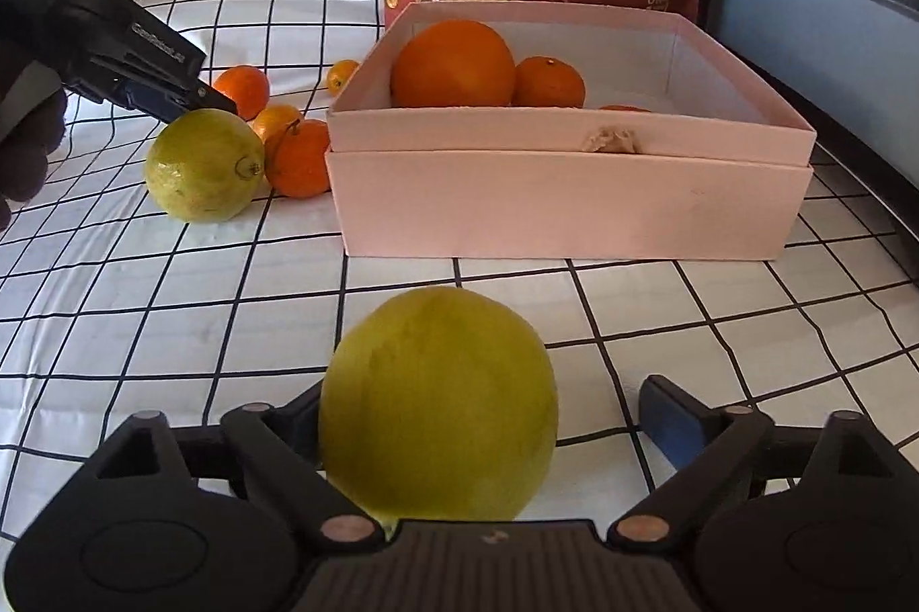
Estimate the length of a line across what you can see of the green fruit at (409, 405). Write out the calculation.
Actual span: about 5.2 cm
Endpoints: (319, 410), (558, 399)
Span in the image = sqrt((558 - 319)^2 + (410 - 399)^2) = 239 px
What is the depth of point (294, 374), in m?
0.168
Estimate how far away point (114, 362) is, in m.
0.165
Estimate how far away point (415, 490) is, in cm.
9.1
